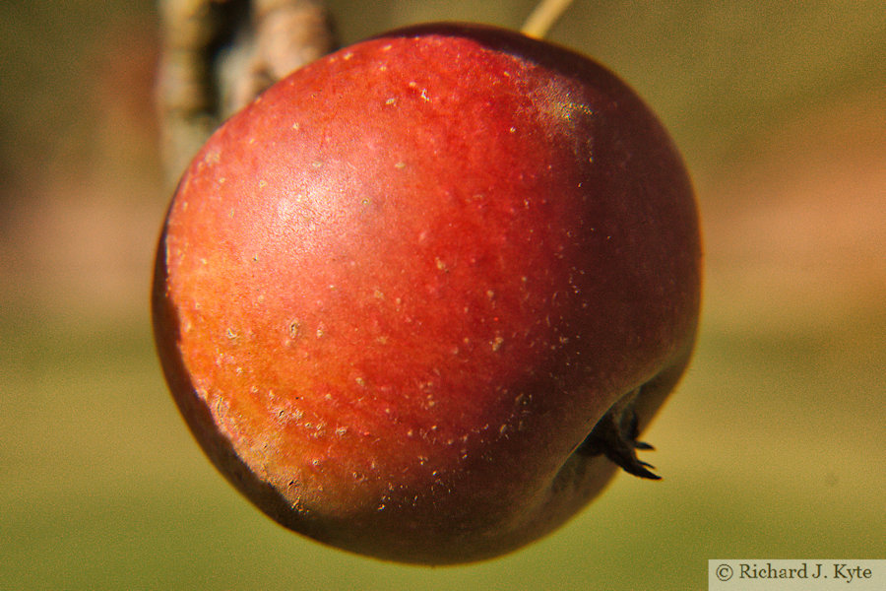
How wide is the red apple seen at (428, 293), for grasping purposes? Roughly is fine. About 3 in across.
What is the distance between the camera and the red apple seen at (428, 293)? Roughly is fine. 4 in from the camera.
